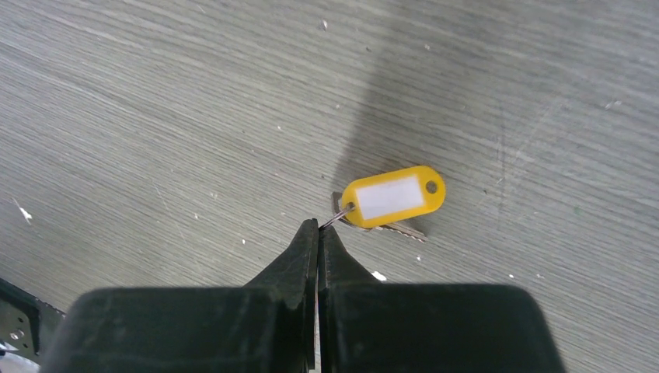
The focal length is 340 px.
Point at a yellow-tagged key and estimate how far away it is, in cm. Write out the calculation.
Location: (394, 196)
Endpoints: (388, 172), (399, 220)
Span in pixels = √((399 - 388)² + (220 - 172)²) = 49 px
Physical span ≈ 2.2 cm
Depth = focal length × physical span / span in pixels = 340 × 2.2 / 49 = 15.3 cm
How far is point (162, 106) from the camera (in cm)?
18.6
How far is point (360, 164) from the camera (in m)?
0.165
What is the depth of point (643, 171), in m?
0.132
